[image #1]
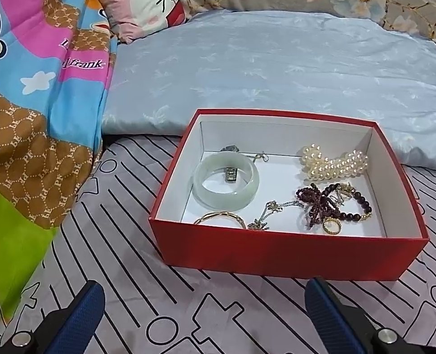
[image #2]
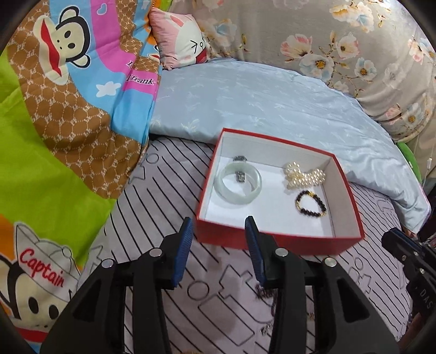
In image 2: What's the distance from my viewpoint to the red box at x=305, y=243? 0.167 meters.
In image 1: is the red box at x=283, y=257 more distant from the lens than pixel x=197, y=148 No.
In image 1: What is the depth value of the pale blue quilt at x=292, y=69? 0.502 meters.
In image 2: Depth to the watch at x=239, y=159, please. 0.302 meters.
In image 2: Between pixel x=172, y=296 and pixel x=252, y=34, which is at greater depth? Pixel x=252, y=34.
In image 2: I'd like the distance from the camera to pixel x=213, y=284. 0.171 meters.
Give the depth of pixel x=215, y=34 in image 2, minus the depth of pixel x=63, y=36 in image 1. 0.261 meters.
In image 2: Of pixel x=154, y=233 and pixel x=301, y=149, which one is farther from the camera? Pixel x=301, y=149.
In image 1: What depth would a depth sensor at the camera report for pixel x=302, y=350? 0.177 meters.
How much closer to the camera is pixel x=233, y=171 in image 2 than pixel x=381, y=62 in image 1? 0.305 meters.
